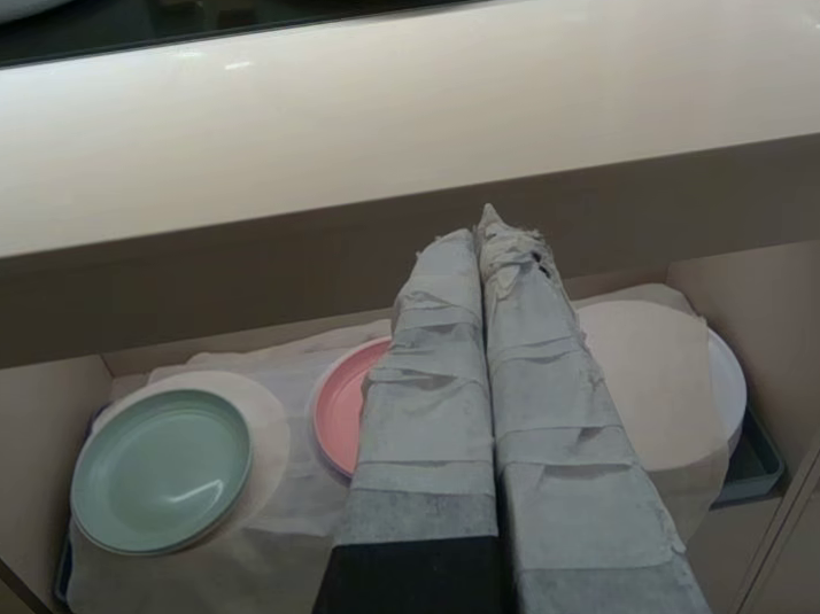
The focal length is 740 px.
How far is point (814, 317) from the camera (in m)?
0.685
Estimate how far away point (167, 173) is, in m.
0.475
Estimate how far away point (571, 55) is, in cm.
54.9
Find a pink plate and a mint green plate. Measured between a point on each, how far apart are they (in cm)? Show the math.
Pink plate: at (340, 387), depth ≈ 84.1 cm
Mint green plate: at (162, 471), depth ≈ 78.3 cm
Offset across the image ≈ 20.2 cm
Depth offset = 84.1 - 78.3 = 5.8 cm
Straight-line distance = sqrt(offset across the image^2 + depth offset^2) = sqrt(20.2^2 + 5.8^2) = 21.0 cm
